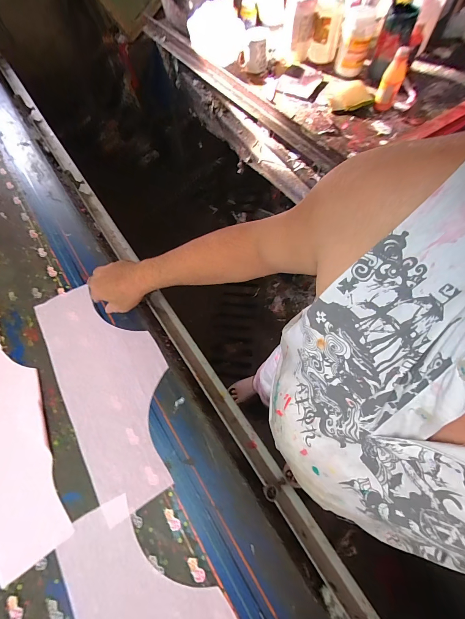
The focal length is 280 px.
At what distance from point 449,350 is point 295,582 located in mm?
450

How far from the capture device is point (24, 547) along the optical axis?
455 millimetres

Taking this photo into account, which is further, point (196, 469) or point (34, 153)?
point (34, 153)

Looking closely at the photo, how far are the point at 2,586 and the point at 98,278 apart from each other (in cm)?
50.9

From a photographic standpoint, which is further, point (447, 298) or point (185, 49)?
point (185, 49)

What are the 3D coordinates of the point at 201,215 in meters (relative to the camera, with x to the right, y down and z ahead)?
(-0.223, -0.676, 2.033)

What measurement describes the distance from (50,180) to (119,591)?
994 millimetres

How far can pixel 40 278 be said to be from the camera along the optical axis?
0.69 meters

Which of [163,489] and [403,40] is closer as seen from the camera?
[163,489]

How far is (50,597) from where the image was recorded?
1.409 ft

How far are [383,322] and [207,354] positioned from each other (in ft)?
4.28

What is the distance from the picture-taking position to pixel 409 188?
0.715 feet

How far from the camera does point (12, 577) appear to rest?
0.44 metres

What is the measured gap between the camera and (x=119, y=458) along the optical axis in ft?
1.68

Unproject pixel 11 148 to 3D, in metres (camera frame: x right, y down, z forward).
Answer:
(-0.710, -0.518, 0.916)

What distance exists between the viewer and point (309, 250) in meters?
0.32

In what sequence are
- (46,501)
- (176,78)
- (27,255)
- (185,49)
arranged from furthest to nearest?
(176,78) → (185,49) → (27,255) → (46,501)

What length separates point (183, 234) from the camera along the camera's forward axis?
87.90 inches

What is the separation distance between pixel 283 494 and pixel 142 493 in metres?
0.24

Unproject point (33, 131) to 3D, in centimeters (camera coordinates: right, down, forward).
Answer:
(-68.0, -60.9, 97.3)

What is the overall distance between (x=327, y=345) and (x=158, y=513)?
16.29 inches

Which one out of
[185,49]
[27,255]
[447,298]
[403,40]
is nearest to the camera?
[447,298]

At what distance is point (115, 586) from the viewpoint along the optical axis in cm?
42.9
